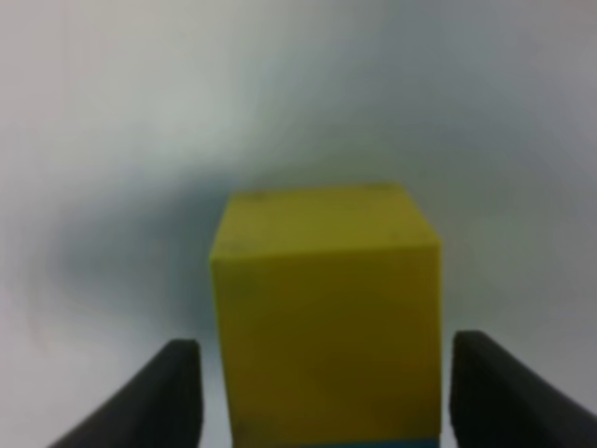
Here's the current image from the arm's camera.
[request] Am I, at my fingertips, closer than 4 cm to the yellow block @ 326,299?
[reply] yep
